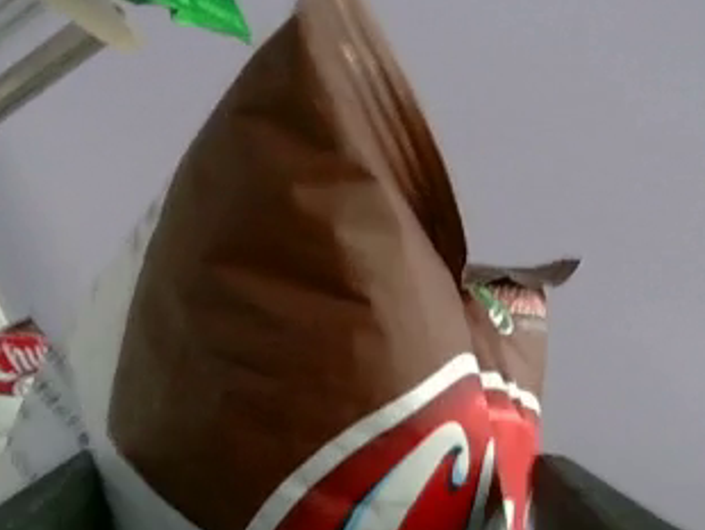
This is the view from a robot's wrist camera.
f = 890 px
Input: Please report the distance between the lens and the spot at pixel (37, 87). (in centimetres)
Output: ~59.3 centimetres
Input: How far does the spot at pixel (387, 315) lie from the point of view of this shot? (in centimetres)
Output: ~11.4 centimetres
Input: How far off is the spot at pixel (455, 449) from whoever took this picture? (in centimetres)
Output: ~11.9 centimetres
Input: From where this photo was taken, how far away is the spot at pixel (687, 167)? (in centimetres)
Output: ~88.1 centimetres
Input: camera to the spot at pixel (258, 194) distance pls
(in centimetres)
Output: ~11.6 centimetres
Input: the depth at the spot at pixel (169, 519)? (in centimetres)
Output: ~11.9 centimetres
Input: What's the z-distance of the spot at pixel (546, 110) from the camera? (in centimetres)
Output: ~90.5 centimetres
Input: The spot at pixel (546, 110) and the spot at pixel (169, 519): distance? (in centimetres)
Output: ~83.8 centimetres
